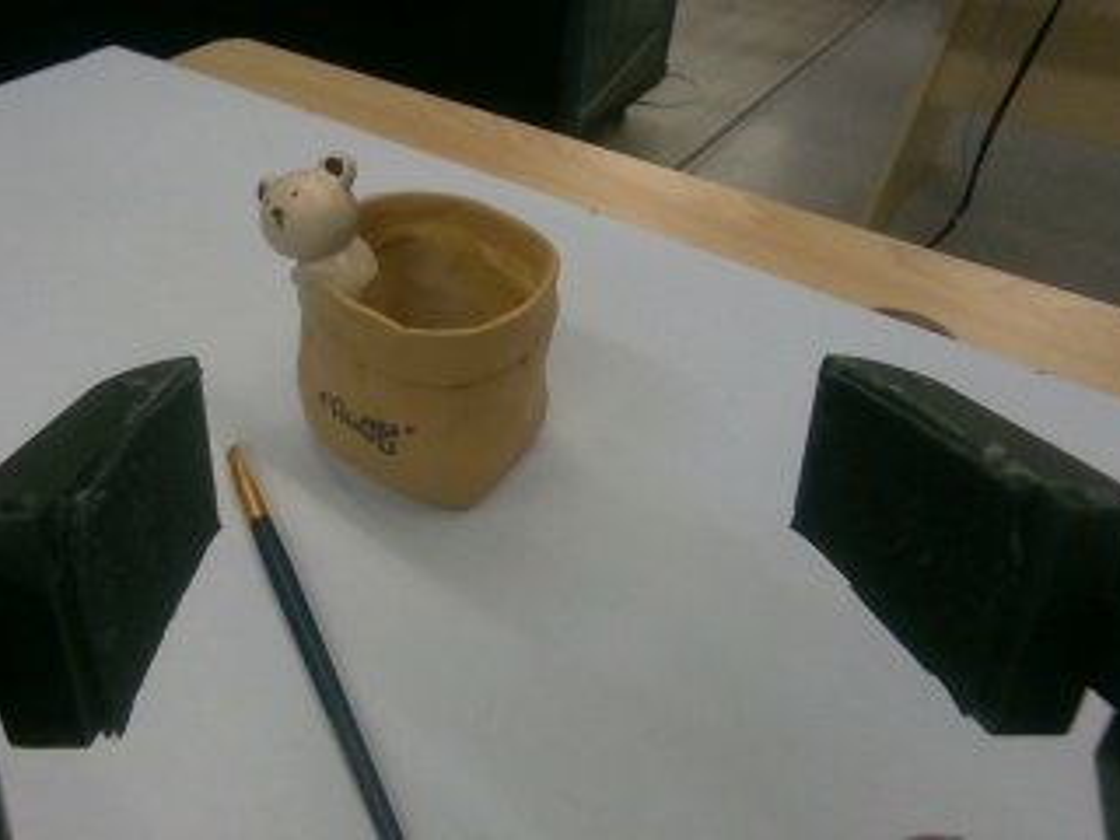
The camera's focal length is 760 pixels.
Q1. I'd like to know the width of the tan pot at pixel (425,351). Roughly is fine. Tell me briefly.
A1. The span of the tan pot at pixel (425,351) from edge to edge is 7 centimeters.

Q2. What's the distance from my viewpoint to the tan pot at pixel (425,351)? Roughly is fine. Tell me briefly.
A2. The z-distance from the camera to the tan pot at pixel (425,351) is 20 centimeters.

